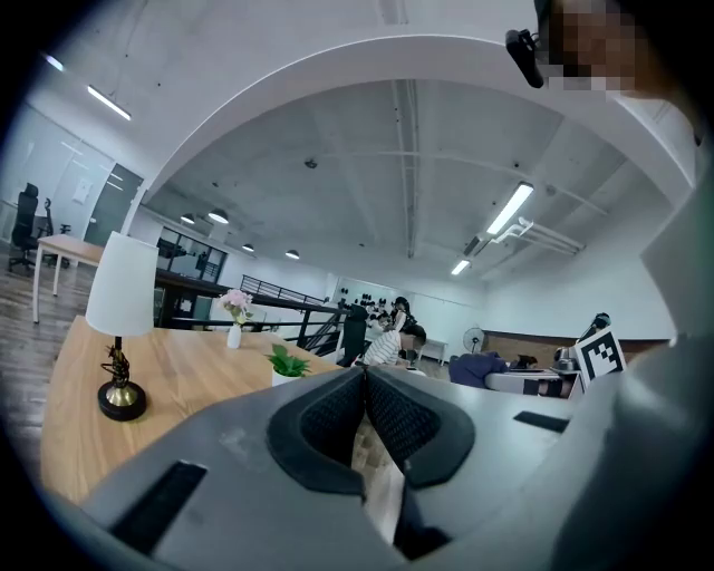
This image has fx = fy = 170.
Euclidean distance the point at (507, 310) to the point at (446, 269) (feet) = 7.6
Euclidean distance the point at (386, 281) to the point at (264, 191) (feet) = 14.6
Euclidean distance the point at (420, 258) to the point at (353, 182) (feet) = 11.6
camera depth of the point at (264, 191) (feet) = 12.2
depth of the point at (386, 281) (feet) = 18.1
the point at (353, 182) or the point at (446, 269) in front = point at (353, 182)
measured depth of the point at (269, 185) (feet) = 11.4
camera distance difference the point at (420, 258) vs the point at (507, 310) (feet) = 6.3
